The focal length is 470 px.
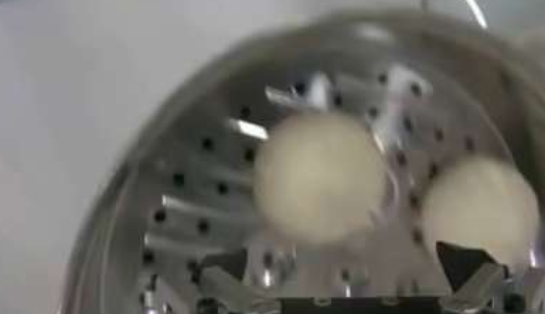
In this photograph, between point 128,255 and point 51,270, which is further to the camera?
point 51,270

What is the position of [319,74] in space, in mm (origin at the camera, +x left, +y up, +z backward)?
(-29, 50, -280)

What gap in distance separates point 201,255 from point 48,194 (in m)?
0.185

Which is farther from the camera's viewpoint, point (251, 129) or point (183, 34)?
point (183, 34)

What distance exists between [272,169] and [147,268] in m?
0.090

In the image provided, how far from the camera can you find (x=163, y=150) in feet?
0.872

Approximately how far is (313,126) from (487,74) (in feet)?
0.356

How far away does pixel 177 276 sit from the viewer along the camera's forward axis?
27.3 cm

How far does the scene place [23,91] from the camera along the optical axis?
15.35 inches

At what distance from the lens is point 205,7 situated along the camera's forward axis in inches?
16.36

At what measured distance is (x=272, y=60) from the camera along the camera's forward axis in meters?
0.270

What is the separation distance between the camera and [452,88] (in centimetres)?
29.0

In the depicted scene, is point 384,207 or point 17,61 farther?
point 17,61

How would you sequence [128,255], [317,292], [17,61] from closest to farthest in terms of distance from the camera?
1. [128,255]
2. [317,292]
3. [17,61]

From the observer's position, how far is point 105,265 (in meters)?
0.245

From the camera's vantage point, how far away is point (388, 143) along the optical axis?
0.292 m

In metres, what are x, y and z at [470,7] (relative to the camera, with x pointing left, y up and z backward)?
(-0.206, 0.155, -0.463)

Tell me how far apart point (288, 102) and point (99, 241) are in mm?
124

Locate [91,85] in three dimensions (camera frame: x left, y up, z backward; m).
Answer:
(0.146, 0.058, -0.399)

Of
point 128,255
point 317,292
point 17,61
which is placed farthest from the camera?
point 17,61

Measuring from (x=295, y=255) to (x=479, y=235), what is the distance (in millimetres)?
110

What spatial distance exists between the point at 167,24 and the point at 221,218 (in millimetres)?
208

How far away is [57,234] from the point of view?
0.398 metres
